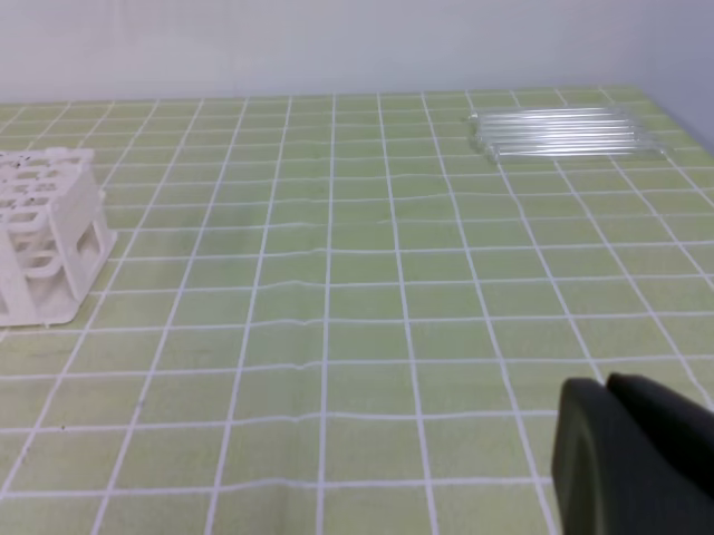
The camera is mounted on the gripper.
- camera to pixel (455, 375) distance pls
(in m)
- Estimated at 0.355 m.
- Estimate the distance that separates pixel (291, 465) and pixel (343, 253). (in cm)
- I'd say 18.4 cm.
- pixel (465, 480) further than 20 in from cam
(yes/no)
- No
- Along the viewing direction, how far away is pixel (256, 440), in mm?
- It's roughly 320 mm from the lens.
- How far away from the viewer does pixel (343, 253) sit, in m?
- The camera is 0.458 m from pixel (343, 253).
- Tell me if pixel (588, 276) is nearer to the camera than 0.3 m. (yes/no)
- No
